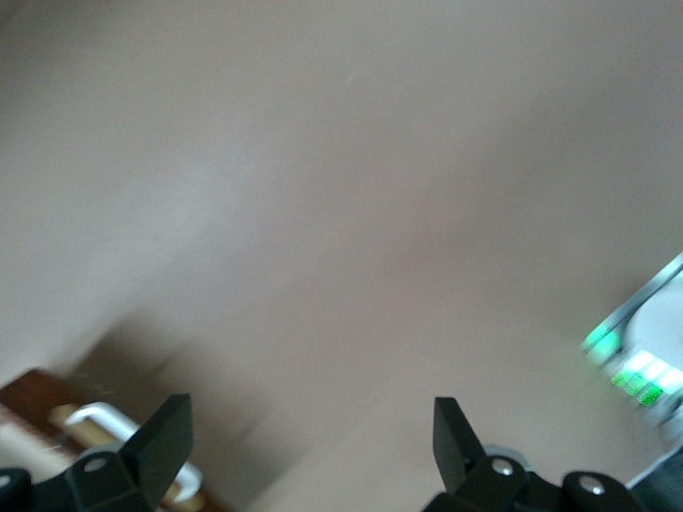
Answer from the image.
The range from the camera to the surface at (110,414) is 19.0 inches.
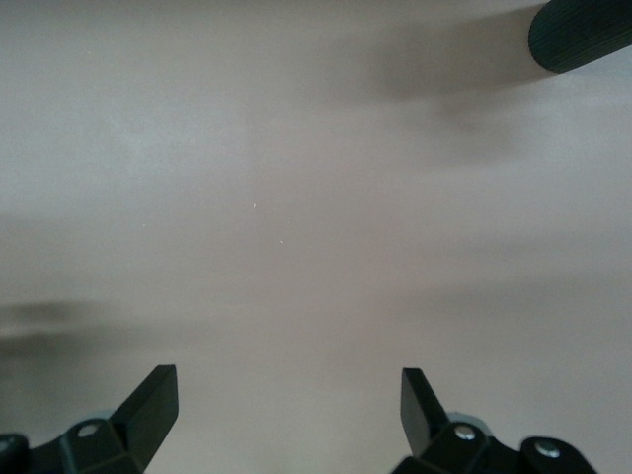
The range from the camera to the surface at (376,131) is 21.6 inches.
